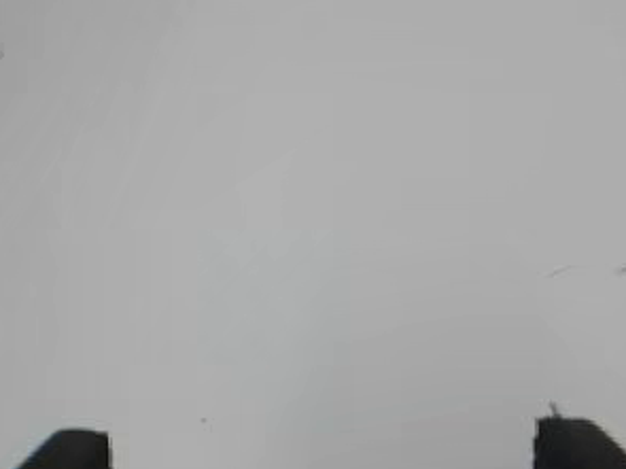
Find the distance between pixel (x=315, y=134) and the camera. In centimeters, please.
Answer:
Estimated at 40.9 centimeters.
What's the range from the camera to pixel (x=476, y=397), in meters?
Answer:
Around 0.334 meters.
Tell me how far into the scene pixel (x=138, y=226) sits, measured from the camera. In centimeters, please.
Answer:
Somewhere near 38.8 centimeters.
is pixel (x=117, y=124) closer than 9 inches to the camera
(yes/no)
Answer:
No
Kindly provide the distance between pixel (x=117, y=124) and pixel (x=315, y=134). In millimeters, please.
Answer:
My estimate is 79 millimeters.
